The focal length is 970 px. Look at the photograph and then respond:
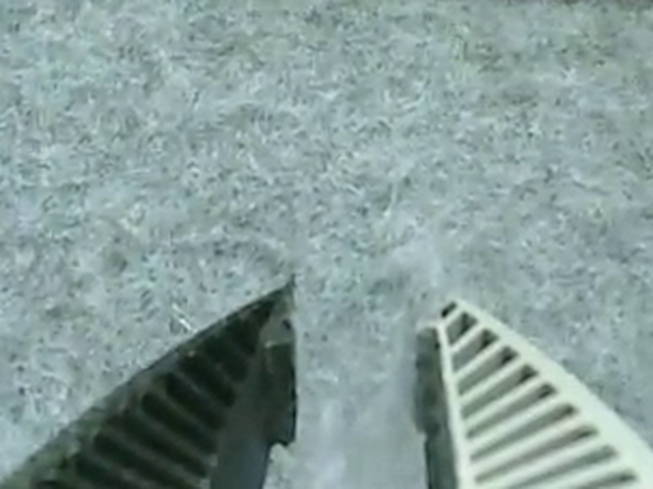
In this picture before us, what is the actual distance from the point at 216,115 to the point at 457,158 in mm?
45

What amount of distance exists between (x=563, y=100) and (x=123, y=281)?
8.4 centimetres

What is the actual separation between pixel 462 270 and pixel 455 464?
0.230 ft

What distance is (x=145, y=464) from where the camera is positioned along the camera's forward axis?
0.102 metres

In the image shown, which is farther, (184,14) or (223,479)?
(184,14)

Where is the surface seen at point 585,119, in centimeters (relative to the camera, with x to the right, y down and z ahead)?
(4.5, -2.2, 16.9)

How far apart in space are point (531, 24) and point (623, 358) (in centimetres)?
6.1

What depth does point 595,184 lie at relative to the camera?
16.6 centimetres

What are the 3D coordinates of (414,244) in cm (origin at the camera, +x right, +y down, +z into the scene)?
(1.5, 0.0, 16.8)

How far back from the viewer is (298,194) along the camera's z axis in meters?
0.173

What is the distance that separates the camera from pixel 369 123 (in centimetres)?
17.4

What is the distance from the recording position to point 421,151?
17.2cm

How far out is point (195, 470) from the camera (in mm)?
102

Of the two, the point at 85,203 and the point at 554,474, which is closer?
the point at 554,474

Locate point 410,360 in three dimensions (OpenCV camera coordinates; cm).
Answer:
(1.4, 1.9, 16.4)

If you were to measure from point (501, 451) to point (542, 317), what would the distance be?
0.216ft

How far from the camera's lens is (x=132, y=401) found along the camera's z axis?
0.112 meters

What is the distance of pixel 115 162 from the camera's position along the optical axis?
0.590 ft

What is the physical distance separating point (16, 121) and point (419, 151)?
0.253 ft

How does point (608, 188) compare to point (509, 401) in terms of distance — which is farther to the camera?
point (608, 188)

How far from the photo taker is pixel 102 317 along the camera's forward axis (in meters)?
0.174
